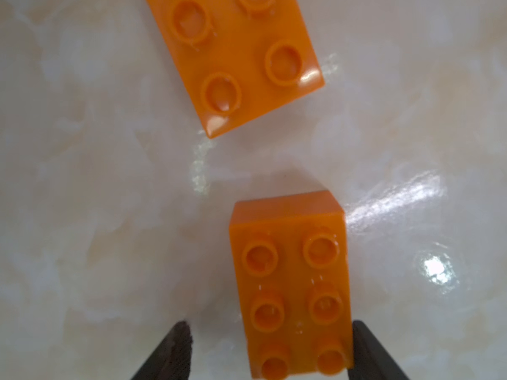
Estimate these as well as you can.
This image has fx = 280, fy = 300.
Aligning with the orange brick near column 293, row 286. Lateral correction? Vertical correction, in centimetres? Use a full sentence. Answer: Aiming the tool tip at the orange brick near column 293, row 286 without moving forward requires 0.6 cm to the right and 2.8 cm up.
